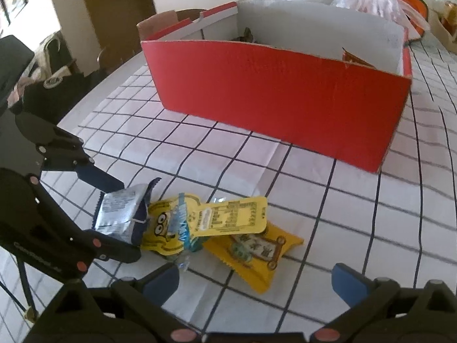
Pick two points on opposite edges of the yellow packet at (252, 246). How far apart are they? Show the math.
Actual size ≈ 4.0 cm
Edge pixels: (233, 269), (272, 224)
Size in pixels = √((272 - 233)² + (269 - 224)²) = 60 px
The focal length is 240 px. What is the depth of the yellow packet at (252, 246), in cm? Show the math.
Depth = focal length × actual size / size in pixels = 240 × 4.0 / 60 = 16.0 cm
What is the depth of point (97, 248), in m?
0.132
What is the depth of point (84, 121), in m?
0.314
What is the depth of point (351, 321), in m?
0.061
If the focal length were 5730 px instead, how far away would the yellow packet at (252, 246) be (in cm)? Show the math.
Depth = focal length × actual size / size in pixels = 5730 × 4.0 / 60 = 382.0 cm
